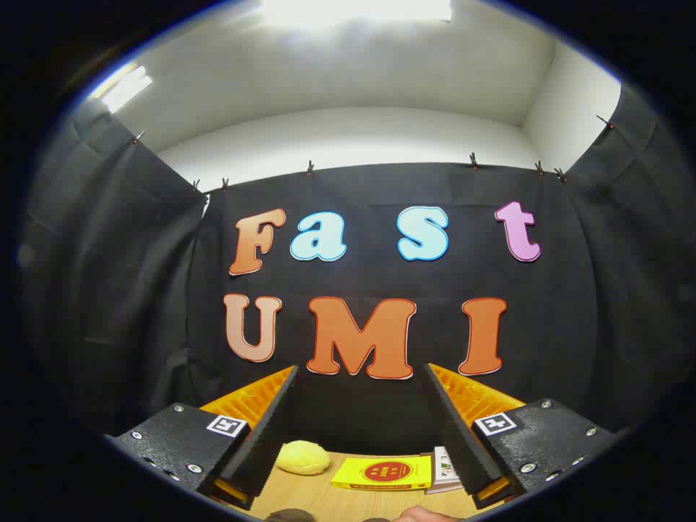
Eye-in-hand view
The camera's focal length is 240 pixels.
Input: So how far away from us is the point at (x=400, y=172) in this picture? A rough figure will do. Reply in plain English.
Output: The estimated depth of the point at (x=400, y=172) from the camera is 1016 mm.
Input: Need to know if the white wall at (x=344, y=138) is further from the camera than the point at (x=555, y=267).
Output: Yes
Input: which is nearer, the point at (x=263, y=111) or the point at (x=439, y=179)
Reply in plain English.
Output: Of the point at (x=263, y=111) and the point at (x=439, y=179), nearest the camera position is the point at (x=439, y=179).
